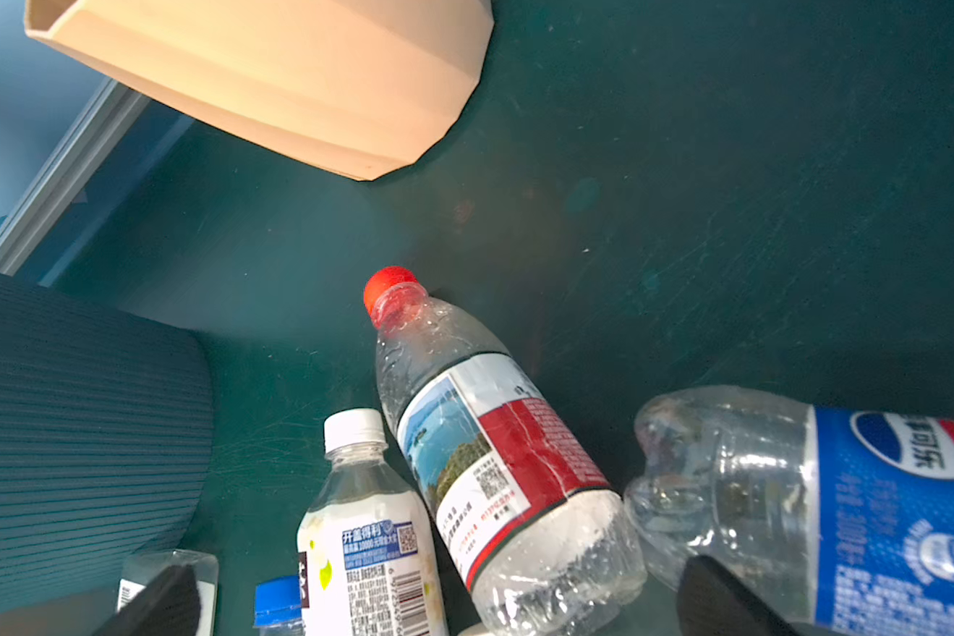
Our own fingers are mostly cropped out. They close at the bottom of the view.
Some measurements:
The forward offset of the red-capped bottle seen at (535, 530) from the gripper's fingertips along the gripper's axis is 46 millimeters.
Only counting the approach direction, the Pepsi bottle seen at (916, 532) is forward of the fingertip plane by 14 millimeters.
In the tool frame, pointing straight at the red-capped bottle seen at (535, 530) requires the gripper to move down.
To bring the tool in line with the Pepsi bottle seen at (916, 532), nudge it right.
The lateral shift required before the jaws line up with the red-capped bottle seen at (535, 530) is 37 millimeters to the right.
